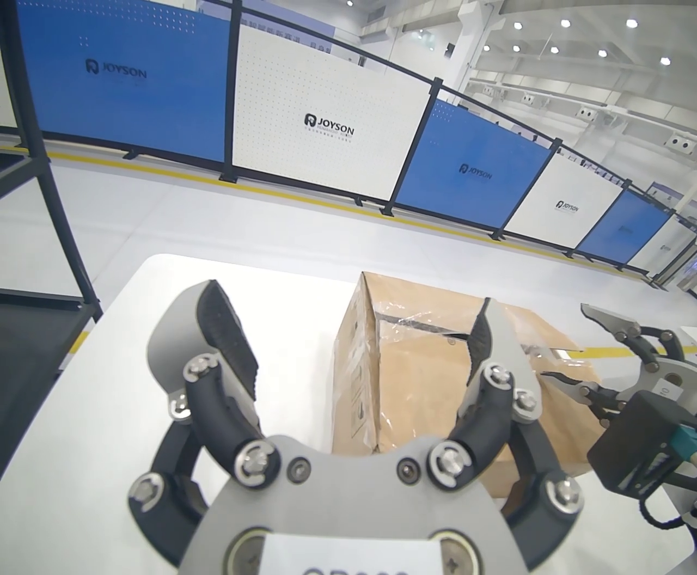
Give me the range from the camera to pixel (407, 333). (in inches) 11.2 inches.
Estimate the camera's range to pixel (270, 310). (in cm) 48.8 centimeters.
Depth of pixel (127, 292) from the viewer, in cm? 42.0 centimeters.
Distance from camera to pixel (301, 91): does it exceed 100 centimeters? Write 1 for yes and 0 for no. 1
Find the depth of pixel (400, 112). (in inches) 82.8 inches.
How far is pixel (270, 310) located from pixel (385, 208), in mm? 2369 millimeters.
